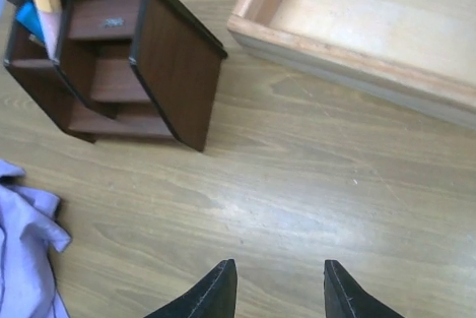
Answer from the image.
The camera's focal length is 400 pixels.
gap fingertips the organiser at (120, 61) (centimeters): 38.6
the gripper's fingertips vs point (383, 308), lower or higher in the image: higher
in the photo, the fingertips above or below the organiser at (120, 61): below
